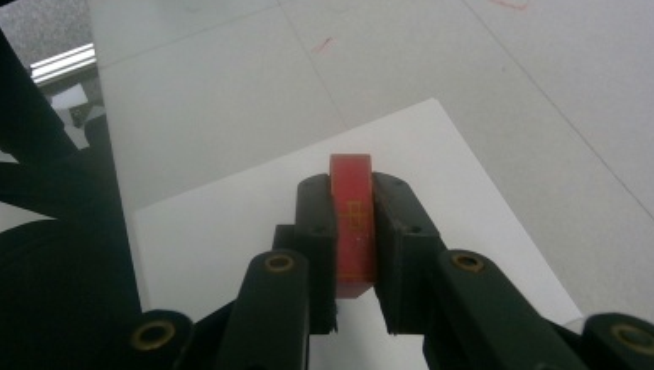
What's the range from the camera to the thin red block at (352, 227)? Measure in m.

0.093 meters

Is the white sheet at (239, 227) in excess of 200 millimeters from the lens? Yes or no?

no

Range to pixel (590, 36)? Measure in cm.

18.7 centimeters

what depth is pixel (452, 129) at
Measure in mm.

168 millimeters

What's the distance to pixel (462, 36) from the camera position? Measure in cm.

19.1 centimeters

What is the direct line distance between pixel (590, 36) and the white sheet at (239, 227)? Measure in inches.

7.7 inches

